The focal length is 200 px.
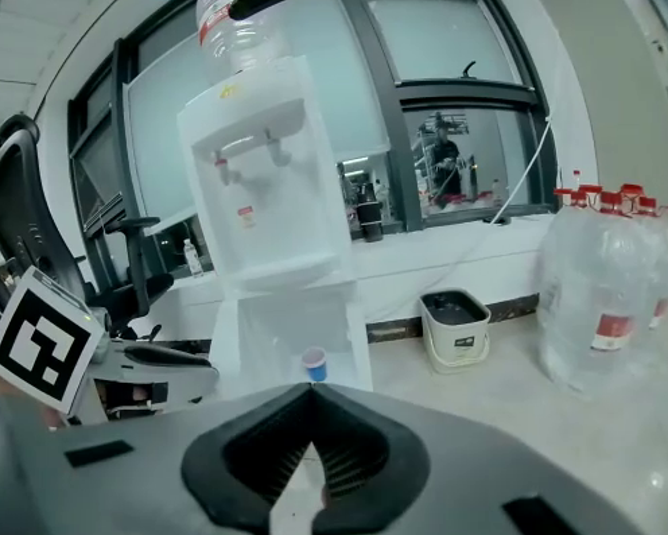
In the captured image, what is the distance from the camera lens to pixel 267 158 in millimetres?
351

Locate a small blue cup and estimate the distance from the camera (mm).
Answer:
(314, 364), 530 mm

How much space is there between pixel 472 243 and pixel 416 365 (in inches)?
18.04

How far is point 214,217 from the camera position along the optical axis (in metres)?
0.37

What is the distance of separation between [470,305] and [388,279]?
0.952ft

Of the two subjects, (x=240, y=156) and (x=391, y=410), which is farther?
(x=240, y=156)

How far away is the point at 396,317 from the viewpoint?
740mm

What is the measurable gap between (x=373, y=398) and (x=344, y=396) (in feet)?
0.05

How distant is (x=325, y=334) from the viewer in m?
0.62

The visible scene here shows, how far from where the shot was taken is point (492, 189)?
3.357ft

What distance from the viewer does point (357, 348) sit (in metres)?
0.46

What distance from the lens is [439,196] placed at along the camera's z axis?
3.456 ft

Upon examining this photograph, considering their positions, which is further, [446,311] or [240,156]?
[446,311]

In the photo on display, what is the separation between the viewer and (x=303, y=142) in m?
0.34

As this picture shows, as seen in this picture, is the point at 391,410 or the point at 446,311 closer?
the point at 391,410

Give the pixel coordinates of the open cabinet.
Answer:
(288, 321)

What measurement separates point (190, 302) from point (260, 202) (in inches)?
28.74

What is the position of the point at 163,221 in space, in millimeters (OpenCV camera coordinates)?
(-1075, -308, 1030)

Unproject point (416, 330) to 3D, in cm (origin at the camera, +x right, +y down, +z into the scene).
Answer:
(32.2, 24.1, 73.9)
